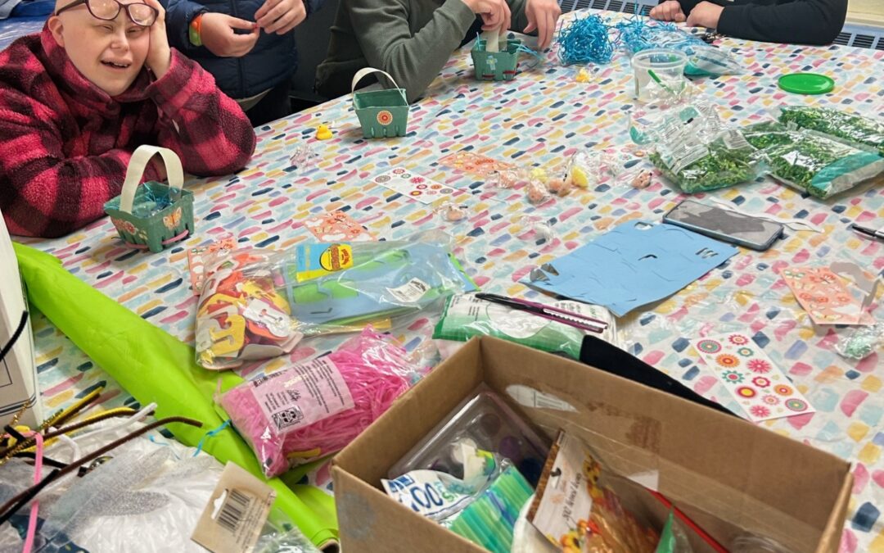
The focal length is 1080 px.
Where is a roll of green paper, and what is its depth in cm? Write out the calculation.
Pixel: (158, 373)
Opposite edges: (15, 249), (336, 535)
Span in pixels = sqrt((336 - 15)^2 + (535 - 249)^2) = 430 px
Actual span ≈ 44.1 cm
Distance from the camera = focal length * actual span / span in pixels = 1080 * 44.1 / 430 = 110.8 cm
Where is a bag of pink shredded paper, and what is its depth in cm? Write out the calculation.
Pixel: (318, 401)
Opposite edges: (244, 437), (408, 360)
Span in pixels = sqrt((408 - 244)^2 + (437 - 360)^2) = 181 px
Actual span ≈ 17.1 cm
Distance from the camera = focal length * actual span / span in pixels = 1080 * 17.1 / 181 = 102.0 cm
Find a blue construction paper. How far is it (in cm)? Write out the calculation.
Pixel: (631, 265)
Opposite edges: (523, 283), (736, 247)
Span in pixels = sqrt((736 - 523)^2 + (283 - 247)^2) = 216 px
Actual span ≈ 25.0 cm
Distance from the camera = focal length * actual span / span in pixels = 1080 * 25.0 / 216 = 125.0 cm
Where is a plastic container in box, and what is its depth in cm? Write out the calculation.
Pixel: (481, 433)
Opposite edges: (390, 467), (546, 439)
Span in pixels = sqrt((546 - 390)^2 + (467 - 439)^2) = 158 px
Actual span ≈ 12.8 cm
Distance from the camera = focal length * actual span / span in pixels = 1080 * 12.8 / 158 = 87.5 cm
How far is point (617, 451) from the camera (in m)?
0.845
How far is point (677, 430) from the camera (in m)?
0.813
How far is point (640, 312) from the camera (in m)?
1.187
